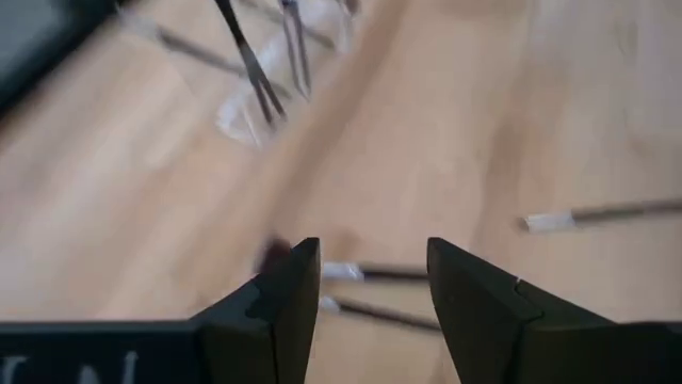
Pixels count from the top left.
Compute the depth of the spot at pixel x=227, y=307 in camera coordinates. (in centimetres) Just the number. 6.4
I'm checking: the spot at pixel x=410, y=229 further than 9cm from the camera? Yes.
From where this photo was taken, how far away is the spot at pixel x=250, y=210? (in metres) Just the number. 0.244
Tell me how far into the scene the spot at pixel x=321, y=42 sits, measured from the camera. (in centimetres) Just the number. 31.6
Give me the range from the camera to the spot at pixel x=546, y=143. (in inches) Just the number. 10.3
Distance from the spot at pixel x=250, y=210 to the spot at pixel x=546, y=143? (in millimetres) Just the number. 227
